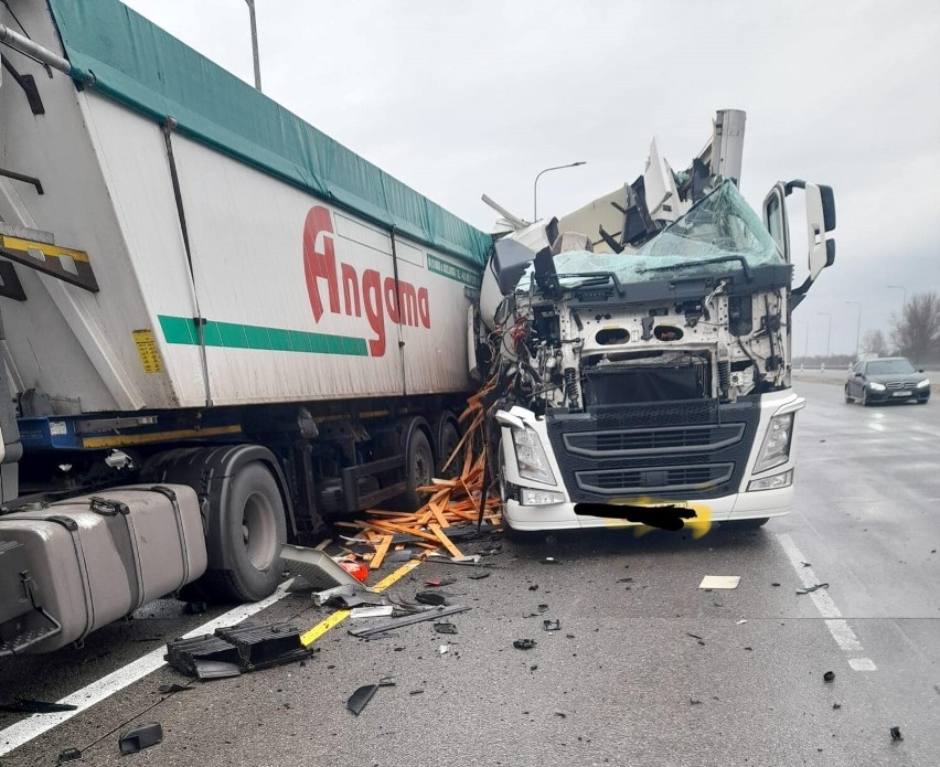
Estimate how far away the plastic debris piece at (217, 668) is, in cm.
398.2
